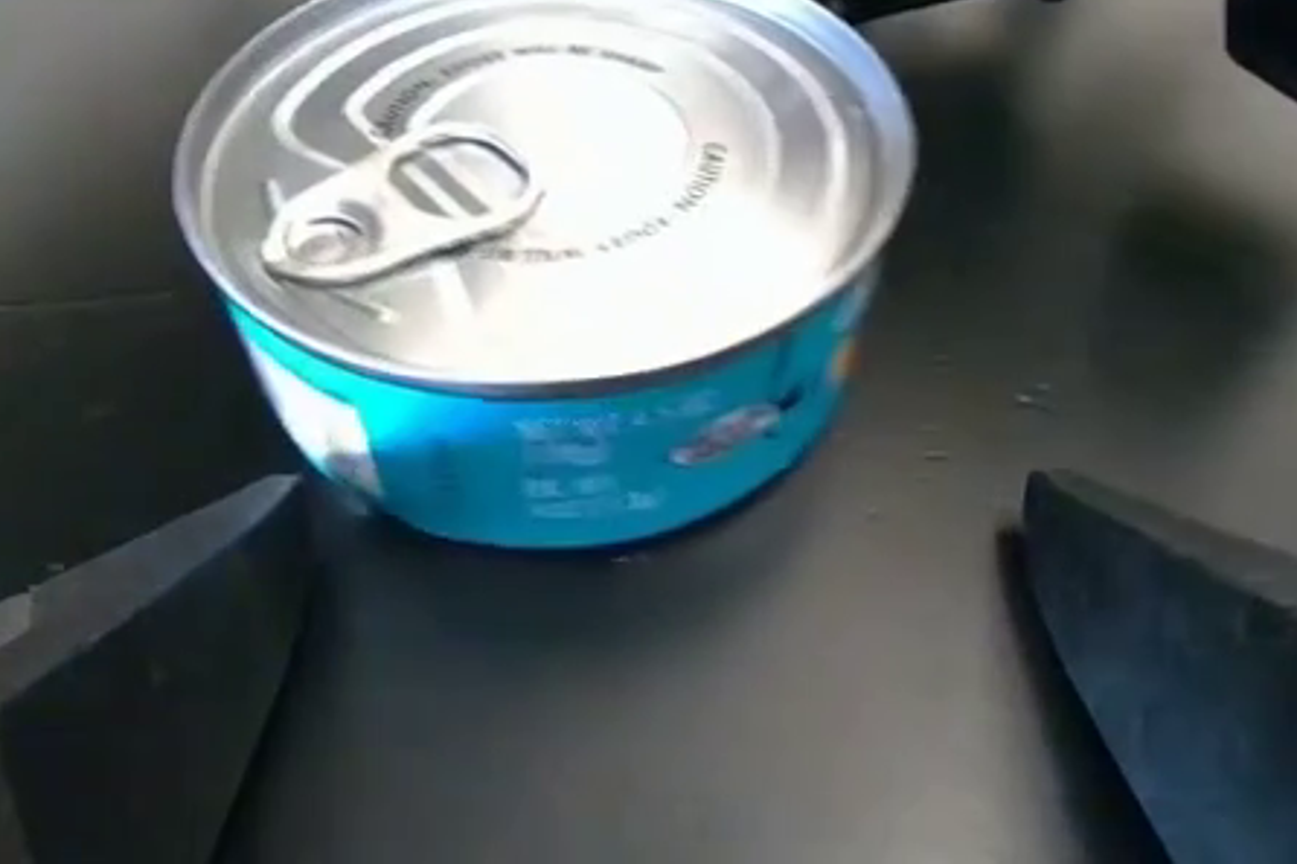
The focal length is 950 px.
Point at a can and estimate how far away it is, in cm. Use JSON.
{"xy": [548, 254], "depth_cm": 9.8}
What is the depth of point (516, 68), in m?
0.116
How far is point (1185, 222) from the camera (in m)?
0.143
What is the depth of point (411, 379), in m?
0.088
